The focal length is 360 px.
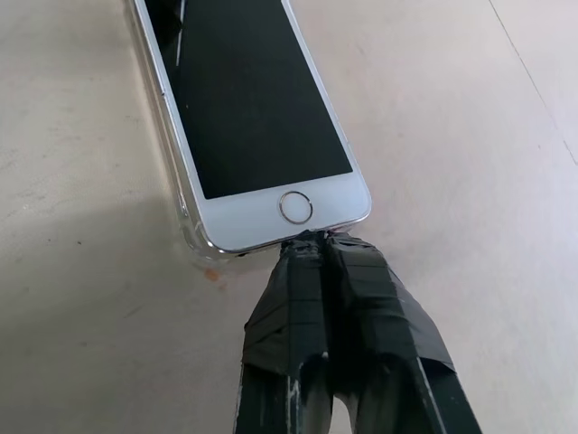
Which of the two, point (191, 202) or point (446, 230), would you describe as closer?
point (191, 202)

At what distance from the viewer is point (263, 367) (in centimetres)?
5.7

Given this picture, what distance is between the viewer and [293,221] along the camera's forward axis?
10.3 cm

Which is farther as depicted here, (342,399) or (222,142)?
(222,142)

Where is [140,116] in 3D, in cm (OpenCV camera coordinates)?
(-4.4, -3.0, 10.7)

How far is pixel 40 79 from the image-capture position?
0.326 feet

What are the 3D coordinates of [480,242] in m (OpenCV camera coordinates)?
(0.081, 0.011, 0.147)

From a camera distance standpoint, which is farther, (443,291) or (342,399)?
(443,291)

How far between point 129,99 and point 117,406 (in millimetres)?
84

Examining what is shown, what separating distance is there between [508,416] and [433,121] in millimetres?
118

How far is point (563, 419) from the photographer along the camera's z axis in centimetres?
13.5

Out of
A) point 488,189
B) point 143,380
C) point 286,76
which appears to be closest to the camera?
point 143,380

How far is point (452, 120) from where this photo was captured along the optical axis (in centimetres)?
16.4

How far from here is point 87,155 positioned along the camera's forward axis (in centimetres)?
9.9

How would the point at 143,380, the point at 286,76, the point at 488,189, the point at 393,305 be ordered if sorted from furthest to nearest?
1. the point at 488,189
2. the point at 286,76
3. the point at 143,380
4. the point at 393,305

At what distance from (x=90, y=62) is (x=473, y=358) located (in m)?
0.160

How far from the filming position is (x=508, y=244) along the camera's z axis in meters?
0.154

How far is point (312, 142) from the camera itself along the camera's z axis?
116 millimetres

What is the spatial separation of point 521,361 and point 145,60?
0.171 m

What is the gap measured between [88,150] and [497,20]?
0.231 m

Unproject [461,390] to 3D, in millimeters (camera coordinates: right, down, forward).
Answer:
(29, 28, 58)

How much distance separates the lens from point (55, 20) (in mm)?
106

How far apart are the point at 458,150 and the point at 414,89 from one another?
3.4cm
